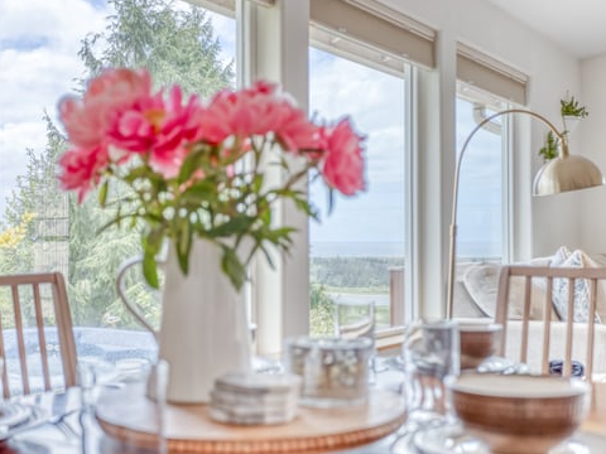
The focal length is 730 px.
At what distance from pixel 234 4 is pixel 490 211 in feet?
8.18

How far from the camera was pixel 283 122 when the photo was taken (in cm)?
99

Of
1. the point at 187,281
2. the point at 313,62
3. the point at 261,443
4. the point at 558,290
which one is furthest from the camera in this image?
the point at 558,290

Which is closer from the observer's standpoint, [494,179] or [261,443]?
[261,443]

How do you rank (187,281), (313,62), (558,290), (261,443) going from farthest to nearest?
1. (558,290)
2. (313,62)
3. (187,281)
4. (261,443)

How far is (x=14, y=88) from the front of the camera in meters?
2.06

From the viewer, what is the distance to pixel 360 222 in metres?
3.39

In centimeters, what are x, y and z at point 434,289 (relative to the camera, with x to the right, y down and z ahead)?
(69, 33, 380)

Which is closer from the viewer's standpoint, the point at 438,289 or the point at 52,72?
the point at 52,72

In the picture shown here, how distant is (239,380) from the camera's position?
94 cm

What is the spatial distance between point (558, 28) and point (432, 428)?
4.46 m

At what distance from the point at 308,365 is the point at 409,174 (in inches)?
114

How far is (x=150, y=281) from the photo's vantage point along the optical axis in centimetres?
105

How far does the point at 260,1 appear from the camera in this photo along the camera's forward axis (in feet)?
8.87

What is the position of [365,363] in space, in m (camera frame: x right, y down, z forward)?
(0.09, 0.20, 1.04)

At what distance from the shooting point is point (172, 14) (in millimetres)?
2496

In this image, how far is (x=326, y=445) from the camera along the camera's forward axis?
88 centimetres

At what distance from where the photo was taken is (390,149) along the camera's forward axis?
12.1 ft

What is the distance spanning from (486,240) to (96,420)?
4062 mm

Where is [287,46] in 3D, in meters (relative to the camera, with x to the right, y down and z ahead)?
(-0.06, -0.68, 2.76)

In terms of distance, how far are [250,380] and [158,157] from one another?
321 millimetres

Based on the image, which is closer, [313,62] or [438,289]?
[313,62]

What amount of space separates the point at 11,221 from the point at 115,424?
150cm
